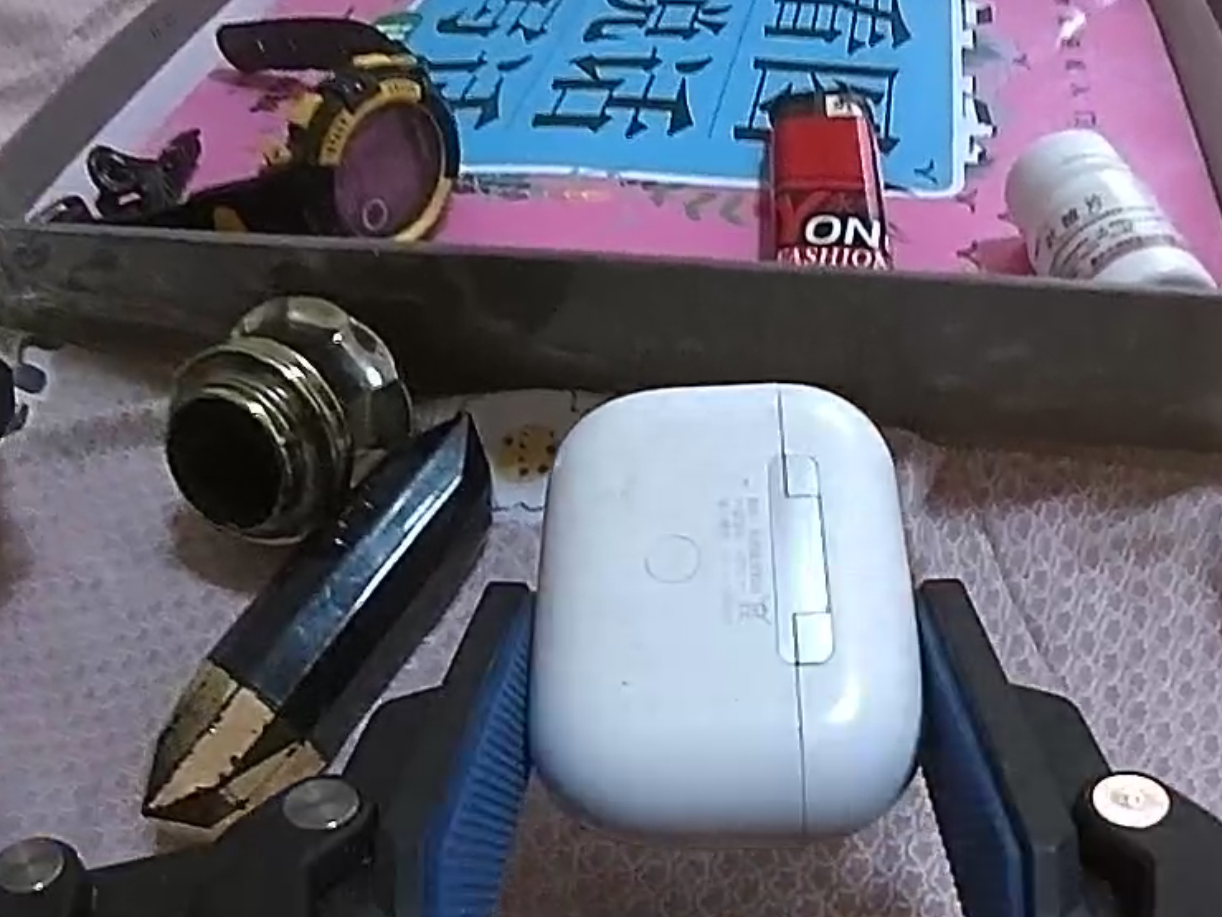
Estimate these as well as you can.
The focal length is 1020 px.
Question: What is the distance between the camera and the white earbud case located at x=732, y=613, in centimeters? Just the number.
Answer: 10

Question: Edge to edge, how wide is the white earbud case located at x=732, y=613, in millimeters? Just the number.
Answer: 41

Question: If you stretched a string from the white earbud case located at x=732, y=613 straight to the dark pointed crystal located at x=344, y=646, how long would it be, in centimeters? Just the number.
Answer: 8

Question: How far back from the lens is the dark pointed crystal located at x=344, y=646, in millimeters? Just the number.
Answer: 146

